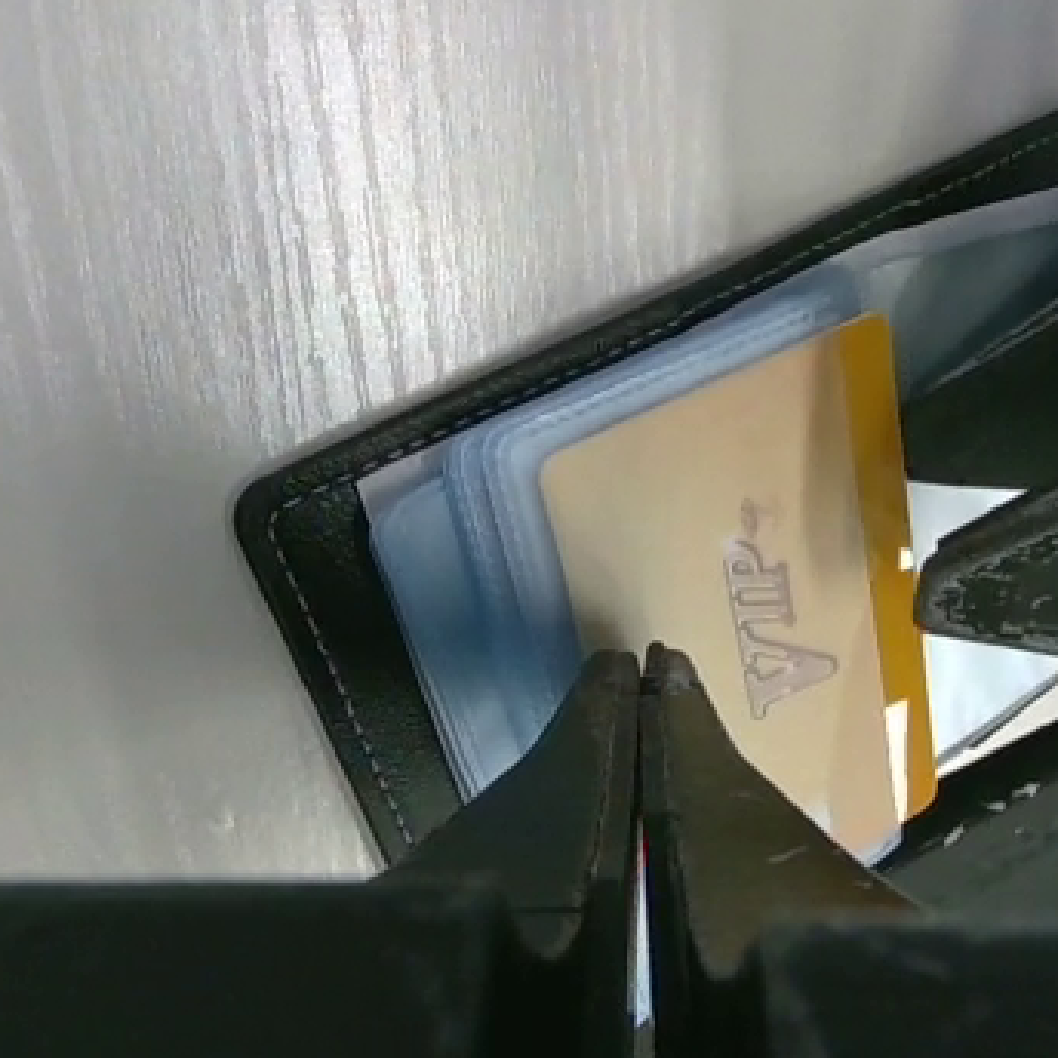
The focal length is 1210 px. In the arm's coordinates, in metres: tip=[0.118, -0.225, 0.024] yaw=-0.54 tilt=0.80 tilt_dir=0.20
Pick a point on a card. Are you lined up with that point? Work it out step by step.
Card: pixel (730, 524)
Going straight down, the gripper lands at: (580, 641)
Gap right in the picture ~ 0.017 m
Gap up in the picture ~ 0.015 m
Picture right, in the arm's axes = (cos(yaw), sin(yaw)) = (cos(-0.54), sin(-0.54)) = (0.858, -0.514)
Picture up, in the arm's axes = (-sin(yaw), cos(yaw)) = (0.514, 0.858)
Move = gap right * picture right + gap up * picture up = 0.017 * (0.858, -0.514) + 0.015 * (0.514, 0.858) = (0.022, 0.004) m
New position = tip + move = (0.118, -0.225) + (0.022, 0.004) = (0.140, -0.221) m
Length of the move = sqrt(0.022**2 + 0.004**2) = 0.022 m
Lined up (within 0.02 m)? 0.022 >= 0.02, so no
